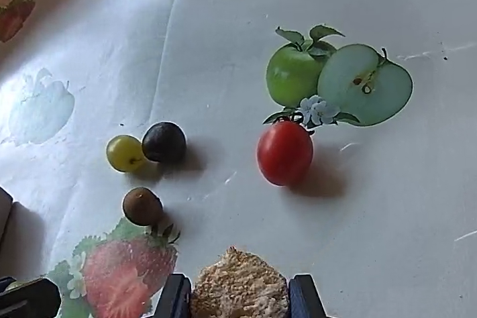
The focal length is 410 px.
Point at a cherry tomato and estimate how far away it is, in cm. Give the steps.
Pixel: (286, 149)
Opposite edges: (284, 121), (284, 185)
Apparent span = 185 − 121 = 64 px
Actual span ≈ 3.3 cm
Distance = focal length × actual span / apparent span = 410 × 3.3 / 64 = 21.1 cm
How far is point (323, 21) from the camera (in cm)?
26.8
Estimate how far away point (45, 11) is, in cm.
39.6
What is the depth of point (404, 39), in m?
0.243
